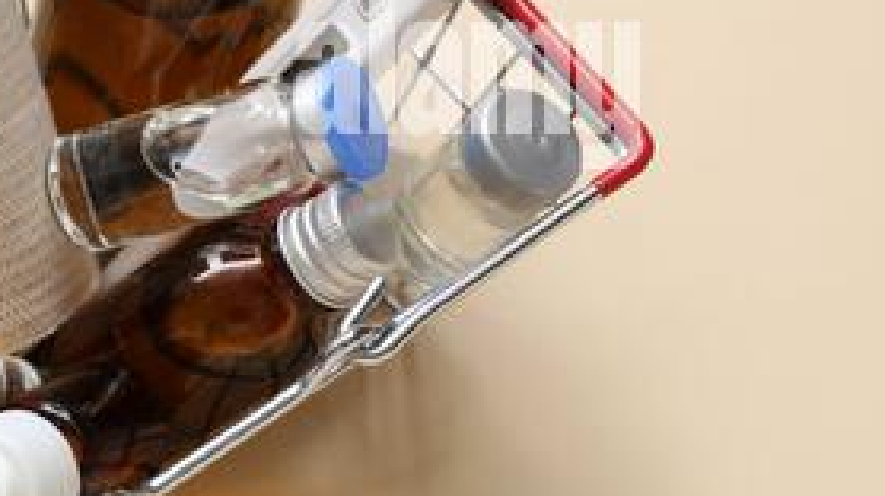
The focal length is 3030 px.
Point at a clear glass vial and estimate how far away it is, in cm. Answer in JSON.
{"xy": [218, 157], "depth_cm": 50.6}
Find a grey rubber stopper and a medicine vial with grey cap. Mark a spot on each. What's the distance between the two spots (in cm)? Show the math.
Grey rubber stopper: at (520, 151), depth ≈ 50.4 cm
Medicine vial with grey cap: at (466, 192), depth ≈ 51.1 cm
Difference across the image ≈ 1.1 cm
Depth difference = 51.1 - 50.4 = 0.7 cm
Straight-line distance = sqrt(difference across the image^2 + depth difference^2) = sqrt(1.1^2 + 0.7^2) = 1.3 cm
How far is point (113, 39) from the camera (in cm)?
55.1
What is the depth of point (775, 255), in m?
0.664
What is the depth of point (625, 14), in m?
0.716
